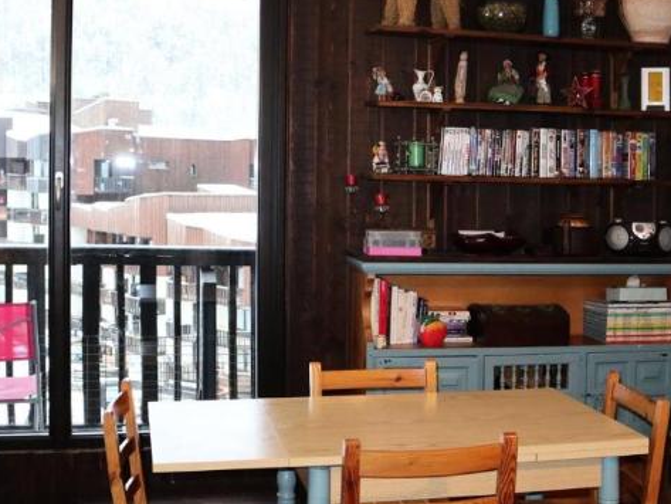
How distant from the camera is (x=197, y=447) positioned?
8.22ft

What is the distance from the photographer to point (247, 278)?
4682 millimetres

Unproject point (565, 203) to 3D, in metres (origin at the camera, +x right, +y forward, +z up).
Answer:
(1.07, 4.69, 0.22)

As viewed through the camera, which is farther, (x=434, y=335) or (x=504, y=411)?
(x=434, y=335)

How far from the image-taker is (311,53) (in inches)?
172

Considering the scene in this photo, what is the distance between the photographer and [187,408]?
2.89 meters

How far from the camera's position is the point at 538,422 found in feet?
9.19

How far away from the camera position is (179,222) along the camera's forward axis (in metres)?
4.60

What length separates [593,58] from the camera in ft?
15.2

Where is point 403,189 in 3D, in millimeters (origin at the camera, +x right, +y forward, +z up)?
(303, 4518, 278)

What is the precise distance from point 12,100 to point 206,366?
1.46 meters

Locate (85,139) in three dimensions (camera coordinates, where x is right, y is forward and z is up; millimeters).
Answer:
(-1061, 4404, 482)

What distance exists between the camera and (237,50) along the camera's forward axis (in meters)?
4.49

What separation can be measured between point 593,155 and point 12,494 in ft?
9.40

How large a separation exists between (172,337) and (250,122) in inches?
41.3

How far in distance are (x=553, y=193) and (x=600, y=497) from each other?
2.22m

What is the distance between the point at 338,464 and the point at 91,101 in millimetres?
2463

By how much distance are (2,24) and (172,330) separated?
60.1 inches

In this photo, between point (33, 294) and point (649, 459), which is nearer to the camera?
point (649, 459)

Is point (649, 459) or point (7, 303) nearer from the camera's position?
point (649, 459)

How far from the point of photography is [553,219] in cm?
468
